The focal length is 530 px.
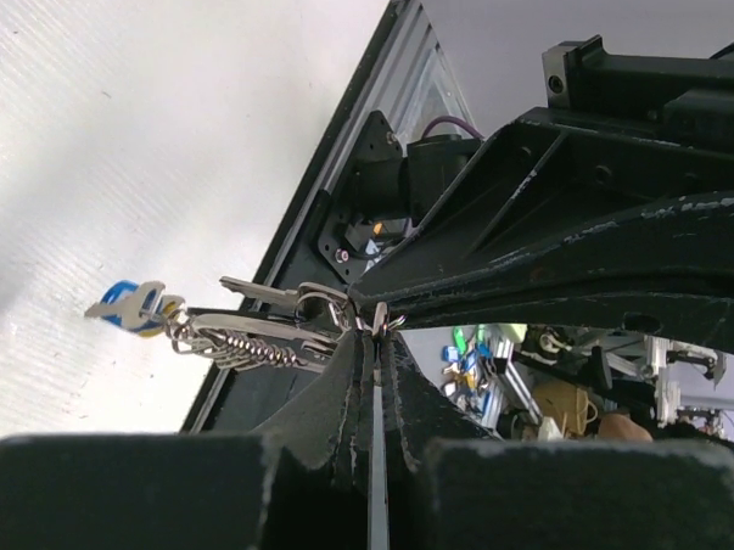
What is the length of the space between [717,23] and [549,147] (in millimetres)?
602

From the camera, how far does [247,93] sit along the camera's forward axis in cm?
43.3

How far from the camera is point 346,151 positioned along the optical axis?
546mm

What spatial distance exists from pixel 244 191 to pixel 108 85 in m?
0.12

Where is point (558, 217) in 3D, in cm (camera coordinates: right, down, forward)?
(5.6, -1.7, 15.3)

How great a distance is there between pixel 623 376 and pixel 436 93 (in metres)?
3.03

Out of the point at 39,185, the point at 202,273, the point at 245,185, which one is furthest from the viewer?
the point at 245,185

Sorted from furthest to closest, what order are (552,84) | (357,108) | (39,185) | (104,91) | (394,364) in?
(357,108) > (104,91) > (39,185) > (552,84) > (394,364)

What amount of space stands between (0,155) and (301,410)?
0.28 metres

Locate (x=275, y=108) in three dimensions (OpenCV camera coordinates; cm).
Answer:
(-7.9, -14.4, 46.0)

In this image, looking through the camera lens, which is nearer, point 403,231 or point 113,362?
point 113,362

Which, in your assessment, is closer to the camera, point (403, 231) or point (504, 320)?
point (504, 320)

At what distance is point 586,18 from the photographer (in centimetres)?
62.8

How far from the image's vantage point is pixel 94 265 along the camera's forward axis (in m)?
0.33

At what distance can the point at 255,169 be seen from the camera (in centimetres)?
43.9

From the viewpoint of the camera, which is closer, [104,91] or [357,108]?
[104,91]

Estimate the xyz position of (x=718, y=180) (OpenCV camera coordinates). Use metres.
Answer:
(0.087, -0.023, 0.127)

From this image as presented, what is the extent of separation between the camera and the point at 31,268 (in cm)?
29.6

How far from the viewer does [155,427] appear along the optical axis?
1.174 feet

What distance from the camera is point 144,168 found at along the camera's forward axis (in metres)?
0.35

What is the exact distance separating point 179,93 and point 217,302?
154 millimetres

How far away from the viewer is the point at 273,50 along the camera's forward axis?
0.46m

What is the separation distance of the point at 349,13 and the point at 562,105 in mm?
450
